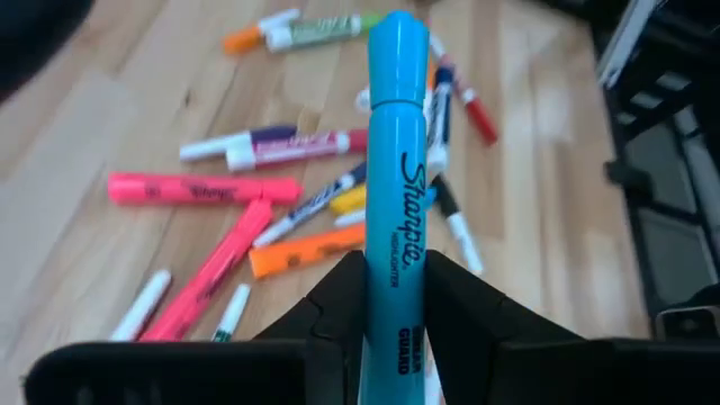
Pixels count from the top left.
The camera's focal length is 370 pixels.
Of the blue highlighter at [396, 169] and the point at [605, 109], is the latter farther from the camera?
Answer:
Yep.
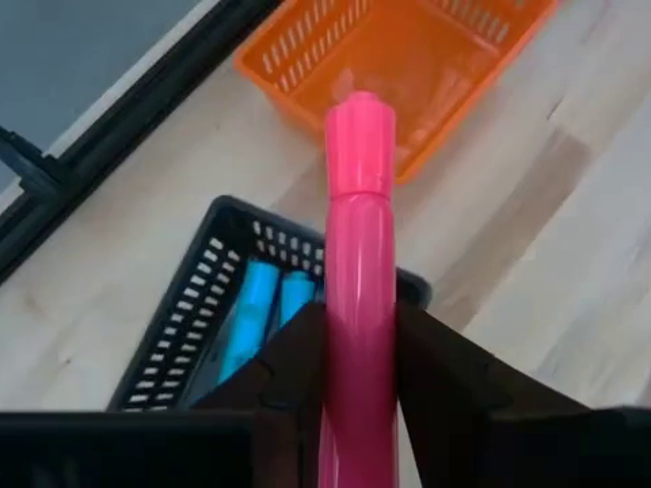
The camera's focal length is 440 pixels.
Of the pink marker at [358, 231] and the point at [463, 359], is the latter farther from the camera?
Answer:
Nope.
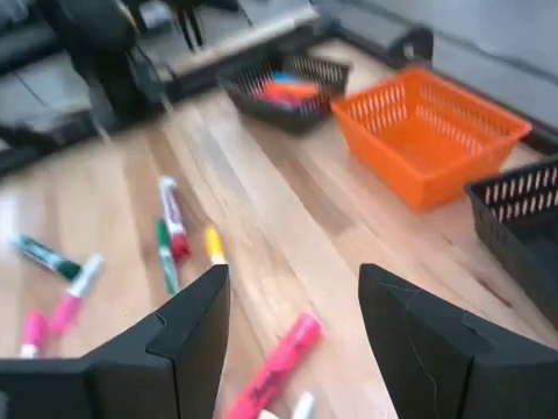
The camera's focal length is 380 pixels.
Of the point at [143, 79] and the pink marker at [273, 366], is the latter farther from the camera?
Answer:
Nope.
